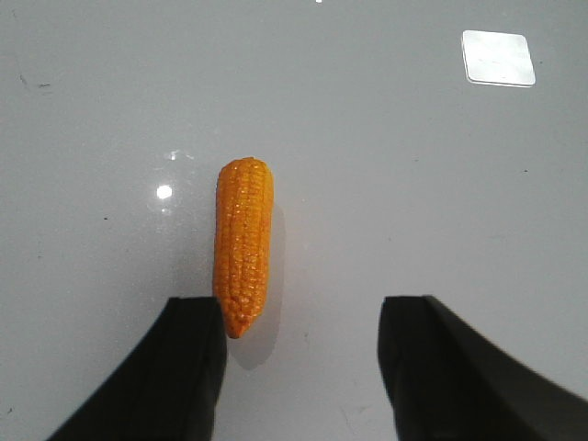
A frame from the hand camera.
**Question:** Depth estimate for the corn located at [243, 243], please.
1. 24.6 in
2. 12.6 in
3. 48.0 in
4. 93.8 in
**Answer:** 2

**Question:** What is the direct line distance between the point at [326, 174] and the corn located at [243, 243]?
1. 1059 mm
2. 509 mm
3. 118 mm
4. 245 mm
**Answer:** 3

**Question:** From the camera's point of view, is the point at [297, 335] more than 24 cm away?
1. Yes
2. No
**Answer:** 1

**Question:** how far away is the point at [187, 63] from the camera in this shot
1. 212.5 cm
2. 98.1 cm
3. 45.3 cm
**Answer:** 3

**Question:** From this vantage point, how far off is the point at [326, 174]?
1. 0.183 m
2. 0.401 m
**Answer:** 2

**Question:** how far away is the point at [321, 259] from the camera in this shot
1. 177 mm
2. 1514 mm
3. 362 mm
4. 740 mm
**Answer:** 3

